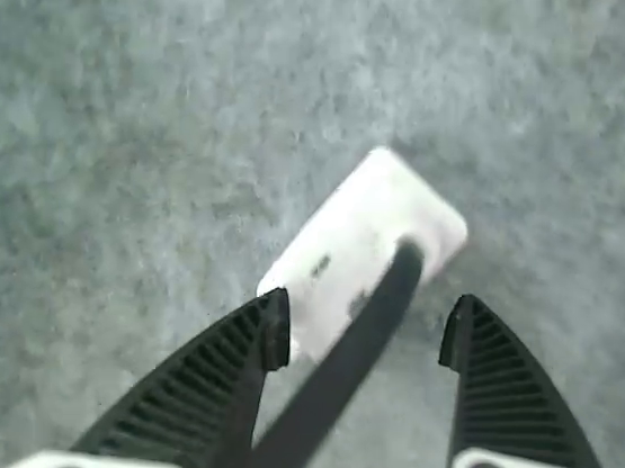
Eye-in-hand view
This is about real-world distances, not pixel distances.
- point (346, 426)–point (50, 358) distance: 9 cm
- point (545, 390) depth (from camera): 9 cm
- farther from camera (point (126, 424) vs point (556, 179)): point (556, 179)
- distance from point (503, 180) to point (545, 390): 6 cm
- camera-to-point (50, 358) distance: 15 cm
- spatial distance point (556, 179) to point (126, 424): 12 cm
